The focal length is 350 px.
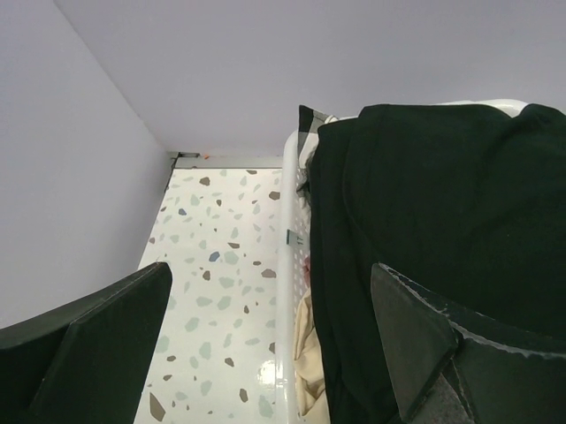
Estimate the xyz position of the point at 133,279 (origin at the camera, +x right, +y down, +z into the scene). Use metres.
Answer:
(-0.053, 0.022, 0.117)

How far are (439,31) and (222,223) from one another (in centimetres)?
33.9

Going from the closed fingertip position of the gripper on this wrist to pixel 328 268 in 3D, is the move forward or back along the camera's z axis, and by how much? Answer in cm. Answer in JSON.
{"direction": "forward", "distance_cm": 12.1}

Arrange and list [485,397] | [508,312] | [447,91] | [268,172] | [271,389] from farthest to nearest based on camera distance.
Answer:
[268,172] → [447,91] → [271,389] → [508,312] → [485,397]

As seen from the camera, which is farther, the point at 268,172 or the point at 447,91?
the point at 268,172

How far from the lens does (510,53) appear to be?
346 millimetres

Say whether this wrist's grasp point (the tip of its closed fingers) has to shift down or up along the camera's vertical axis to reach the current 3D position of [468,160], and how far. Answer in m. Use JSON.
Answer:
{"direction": "up", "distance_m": 0.066}

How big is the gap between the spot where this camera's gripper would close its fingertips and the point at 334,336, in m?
0.129

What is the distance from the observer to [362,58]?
0.378m

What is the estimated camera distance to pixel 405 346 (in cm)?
10.7

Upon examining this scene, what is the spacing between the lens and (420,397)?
96 millimetres

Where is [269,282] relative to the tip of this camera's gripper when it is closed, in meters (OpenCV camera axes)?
(-0.016, 0.058, 0.273)

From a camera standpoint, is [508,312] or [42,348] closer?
[42,348]

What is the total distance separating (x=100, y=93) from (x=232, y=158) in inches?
7.88

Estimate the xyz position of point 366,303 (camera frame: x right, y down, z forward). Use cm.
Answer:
(5.7, 6.5, 25.4)

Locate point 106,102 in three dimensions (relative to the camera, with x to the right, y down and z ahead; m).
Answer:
(-0.241, -0.148, 0.452)

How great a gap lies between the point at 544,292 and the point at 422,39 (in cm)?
26.3

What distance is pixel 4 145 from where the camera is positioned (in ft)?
1.076

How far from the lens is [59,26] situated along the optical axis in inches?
14.96

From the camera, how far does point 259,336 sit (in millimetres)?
391

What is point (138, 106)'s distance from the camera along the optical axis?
1.631 ft

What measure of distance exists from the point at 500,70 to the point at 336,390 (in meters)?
0.359

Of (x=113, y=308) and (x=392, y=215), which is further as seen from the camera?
(x=392, y=215)

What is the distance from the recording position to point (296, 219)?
1.081 feet

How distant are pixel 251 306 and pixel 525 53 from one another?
39.8 cm

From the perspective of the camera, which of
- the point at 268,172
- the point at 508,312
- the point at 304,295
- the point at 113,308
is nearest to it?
the point at 113,308

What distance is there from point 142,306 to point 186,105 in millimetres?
418
